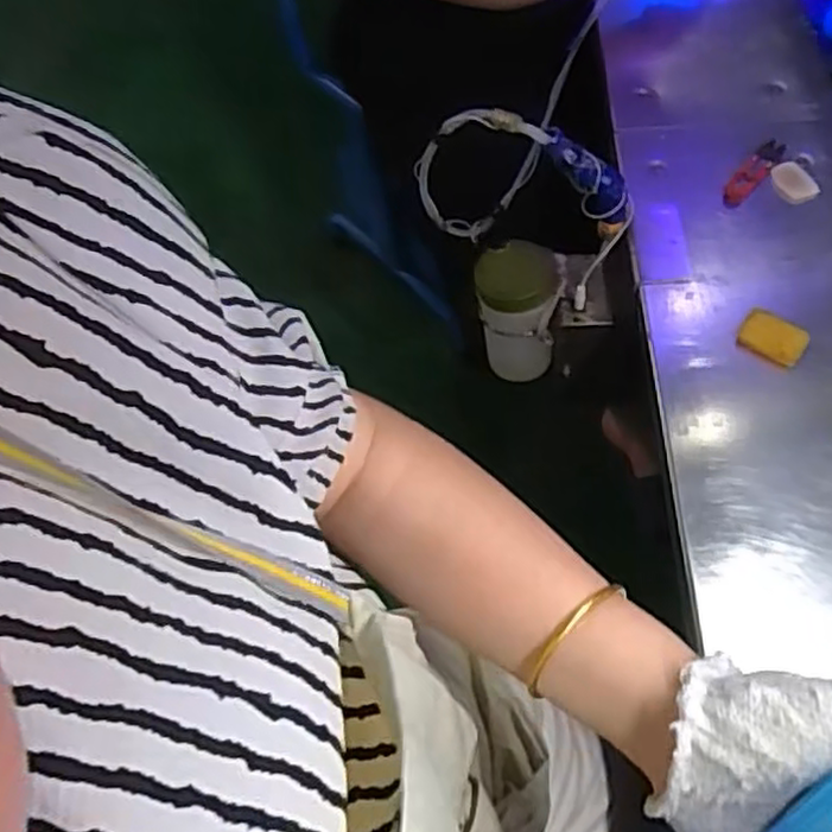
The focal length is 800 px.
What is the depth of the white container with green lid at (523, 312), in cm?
79.5
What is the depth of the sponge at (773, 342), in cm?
64.2
